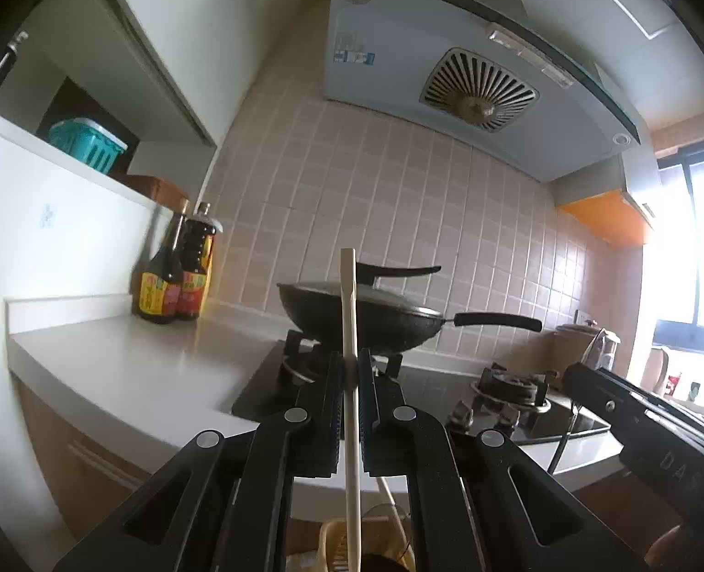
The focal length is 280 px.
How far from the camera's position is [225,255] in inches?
29.35

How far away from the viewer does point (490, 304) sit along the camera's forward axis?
851mm

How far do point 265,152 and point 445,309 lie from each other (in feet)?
2.386

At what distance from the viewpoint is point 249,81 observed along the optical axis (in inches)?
28.32

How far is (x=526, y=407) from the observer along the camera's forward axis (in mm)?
474

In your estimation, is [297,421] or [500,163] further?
[500,163]

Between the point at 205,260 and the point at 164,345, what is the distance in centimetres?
30.2

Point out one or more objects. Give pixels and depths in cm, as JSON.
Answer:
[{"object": "upright chopstick", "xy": [349, 307], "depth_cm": 13.5}]

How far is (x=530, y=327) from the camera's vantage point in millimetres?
438

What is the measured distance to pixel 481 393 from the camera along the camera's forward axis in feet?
1.806

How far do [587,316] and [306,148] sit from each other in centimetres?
129.9

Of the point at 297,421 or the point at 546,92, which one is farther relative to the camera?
the point at 546,92

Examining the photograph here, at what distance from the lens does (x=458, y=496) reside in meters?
0.047

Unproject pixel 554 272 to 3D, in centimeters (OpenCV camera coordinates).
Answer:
(78.6, -5.4, 89.2)

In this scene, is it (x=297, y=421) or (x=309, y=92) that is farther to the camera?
(x=309, y=92)

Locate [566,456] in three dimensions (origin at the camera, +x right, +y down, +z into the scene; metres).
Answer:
(0.317, 0.249, 0.268)

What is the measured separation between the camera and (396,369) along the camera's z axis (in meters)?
0.533

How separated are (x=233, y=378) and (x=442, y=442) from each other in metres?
0.367
